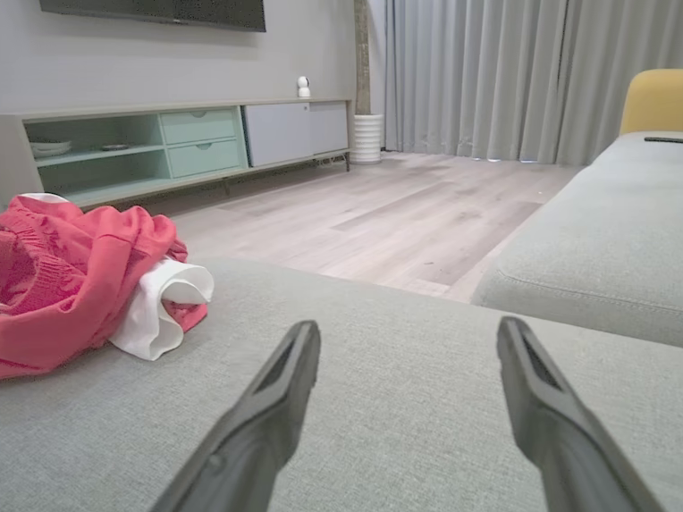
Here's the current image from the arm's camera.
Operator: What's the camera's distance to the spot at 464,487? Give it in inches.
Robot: 8.3 in
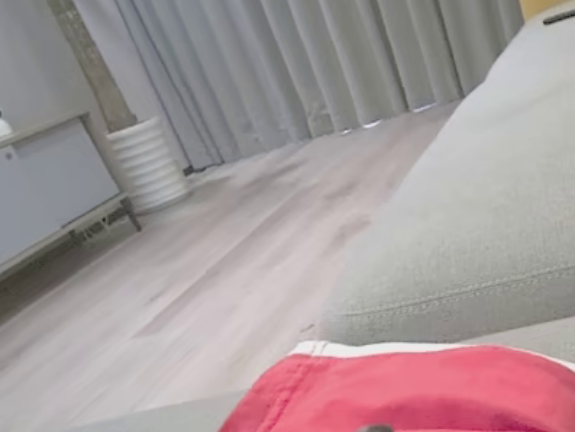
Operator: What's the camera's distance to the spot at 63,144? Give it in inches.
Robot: 127.6 in
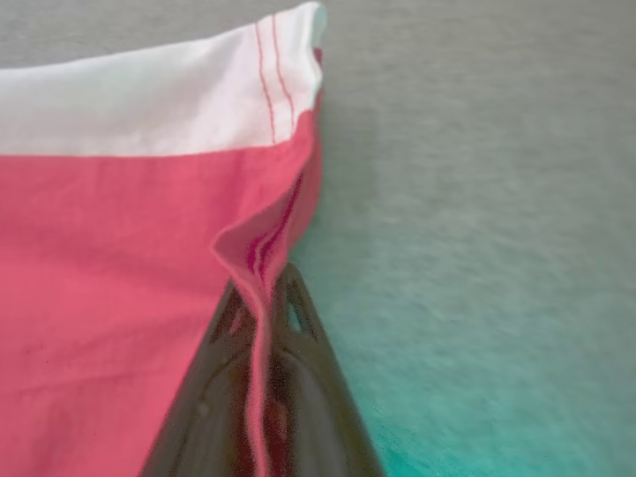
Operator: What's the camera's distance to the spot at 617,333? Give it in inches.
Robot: 3.5 in
